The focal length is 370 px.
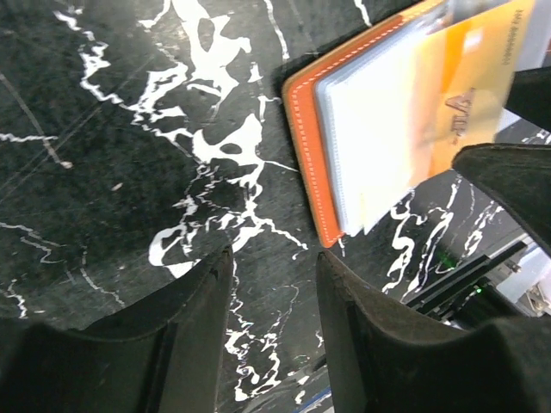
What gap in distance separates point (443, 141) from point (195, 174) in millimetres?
128

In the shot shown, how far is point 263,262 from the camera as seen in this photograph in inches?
7.75

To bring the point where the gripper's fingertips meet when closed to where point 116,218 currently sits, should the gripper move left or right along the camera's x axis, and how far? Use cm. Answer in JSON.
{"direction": "left", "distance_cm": 5.6}

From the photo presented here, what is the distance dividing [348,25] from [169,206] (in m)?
0.095

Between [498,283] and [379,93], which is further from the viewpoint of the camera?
[498,283]

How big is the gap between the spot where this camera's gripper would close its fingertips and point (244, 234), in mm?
31

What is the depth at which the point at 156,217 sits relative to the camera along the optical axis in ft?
0.470

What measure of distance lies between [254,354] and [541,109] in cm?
22.3

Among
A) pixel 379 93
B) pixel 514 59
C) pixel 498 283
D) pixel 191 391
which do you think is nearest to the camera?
pixel 191 391

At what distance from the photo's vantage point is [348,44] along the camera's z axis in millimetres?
137

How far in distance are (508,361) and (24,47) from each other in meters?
0.115

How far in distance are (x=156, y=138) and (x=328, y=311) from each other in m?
0.078

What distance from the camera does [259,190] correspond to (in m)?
0.164

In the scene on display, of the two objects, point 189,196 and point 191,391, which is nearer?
point 191,391

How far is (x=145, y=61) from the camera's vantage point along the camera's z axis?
0.108 meters

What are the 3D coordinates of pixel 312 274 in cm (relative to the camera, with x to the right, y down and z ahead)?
(2.3, 4.3, 23.2)

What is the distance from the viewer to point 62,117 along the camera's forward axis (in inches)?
4.15

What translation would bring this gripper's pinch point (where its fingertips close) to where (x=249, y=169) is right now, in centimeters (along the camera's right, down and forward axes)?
(-1.0, -3.4, 0.5)

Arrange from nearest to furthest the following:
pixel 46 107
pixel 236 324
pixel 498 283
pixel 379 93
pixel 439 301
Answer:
pixel 46 107 → pixel 379 93 → pixel 236 324 → pixel 439 301 → pixel 498 283

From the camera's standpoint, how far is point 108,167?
12.1cm

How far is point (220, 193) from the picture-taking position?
0.502ft

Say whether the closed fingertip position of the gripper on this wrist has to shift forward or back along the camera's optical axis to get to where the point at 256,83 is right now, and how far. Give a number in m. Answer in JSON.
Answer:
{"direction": "back", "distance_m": 0.018}

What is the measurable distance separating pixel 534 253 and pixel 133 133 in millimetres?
567

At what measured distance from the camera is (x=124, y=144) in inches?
4.72

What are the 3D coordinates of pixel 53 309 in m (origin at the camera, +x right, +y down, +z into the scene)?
(-0.086, 0.040, 0.143)

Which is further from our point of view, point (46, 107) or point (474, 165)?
point (474, 165)

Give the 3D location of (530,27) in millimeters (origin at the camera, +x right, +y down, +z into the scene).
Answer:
(118, -83, 170)
